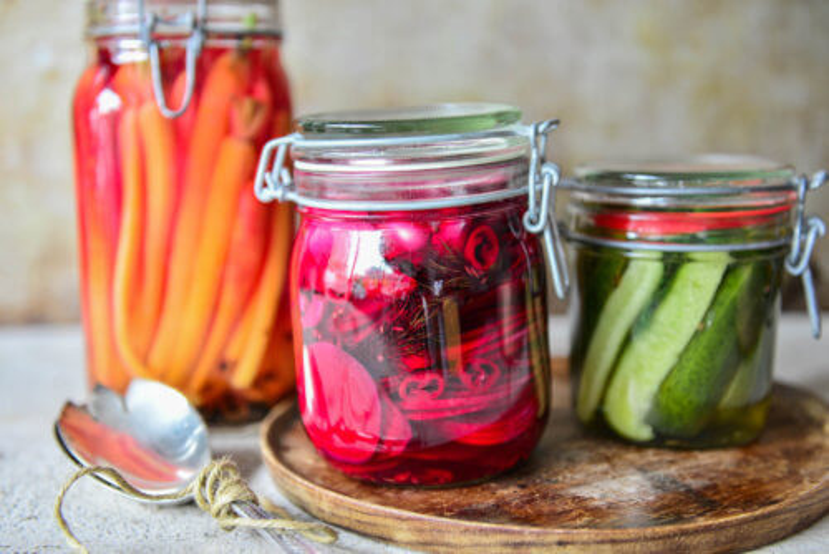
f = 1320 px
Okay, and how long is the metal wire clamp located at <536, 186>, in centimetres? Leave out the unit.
11.5
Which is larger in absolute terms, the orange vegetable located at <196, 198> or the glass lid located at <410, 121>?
orange vegetable
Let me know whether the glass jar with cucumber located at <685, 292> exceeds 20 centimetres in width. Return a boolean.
false
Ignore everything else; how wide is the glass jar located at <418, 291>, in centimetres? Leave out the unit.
9.4
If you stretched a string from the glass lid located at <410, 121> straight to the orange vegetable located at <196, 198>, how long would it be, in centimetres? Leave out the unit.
12.7
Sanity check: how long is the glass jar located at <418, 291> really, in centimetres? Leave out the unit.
13.9
